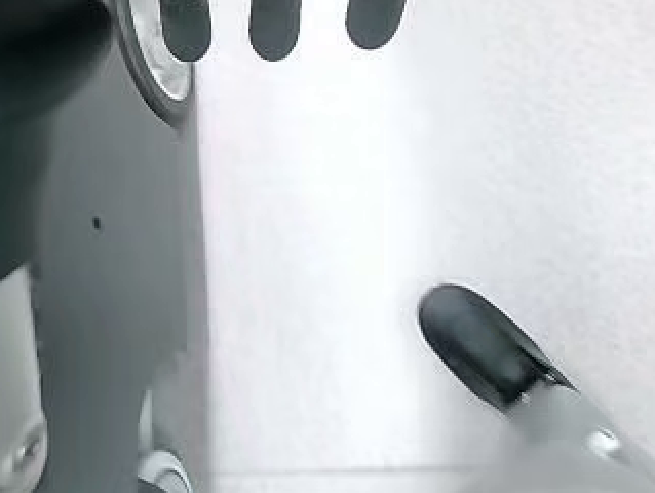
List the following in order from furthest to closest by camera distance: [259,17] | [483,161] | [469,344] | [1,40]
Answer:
[483,161] > [469,344] > [259,17] > [1,40]

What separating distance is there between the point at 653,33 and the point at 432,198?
23.9cm

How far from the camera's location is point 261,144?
66.8cm

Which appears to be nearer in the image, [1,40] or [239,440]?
[1,40]

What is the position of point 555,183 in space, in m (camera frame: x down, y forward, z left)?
(-0.057, 0.623, -0.193)

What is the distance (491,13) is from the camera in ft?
2.179

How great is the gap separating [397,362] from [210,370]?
172 millimetres

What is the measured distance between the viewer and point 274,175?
0.659m

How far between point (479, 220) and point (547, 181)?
0.215 feet

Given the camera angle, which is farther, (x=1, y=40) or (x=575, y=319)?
(x=575, y=319)

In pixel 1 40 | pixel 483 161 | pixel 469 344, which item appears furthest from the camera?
pixel 483 161

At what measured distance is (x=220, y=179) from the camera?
26.19 inches

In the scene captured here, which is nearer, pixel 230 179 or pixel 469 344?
pixel 469 344

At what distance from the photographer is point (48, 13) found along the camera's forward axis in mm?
52

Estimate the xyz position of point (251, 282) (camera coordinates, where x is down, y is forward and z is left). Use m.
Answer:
(0.035, 0.637, 0.075)

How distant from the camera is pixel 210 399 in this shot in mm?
617

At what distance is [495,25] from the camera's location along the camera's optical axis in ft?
2.167

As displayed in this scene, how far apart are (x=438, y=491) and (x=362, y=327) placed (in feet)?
0.473

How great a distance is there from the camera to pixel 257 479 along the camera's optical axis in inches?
23.50

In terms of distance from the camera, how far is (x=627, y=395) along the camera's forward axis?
583mm

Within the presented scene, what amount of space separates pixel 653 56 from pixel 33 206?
67.3 centimetres

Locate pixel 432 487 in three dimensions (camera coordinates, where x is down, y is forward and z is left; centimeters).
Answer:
(19.8, 58.2, -8.1)

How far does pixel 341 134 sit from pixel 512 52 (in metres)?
0.172
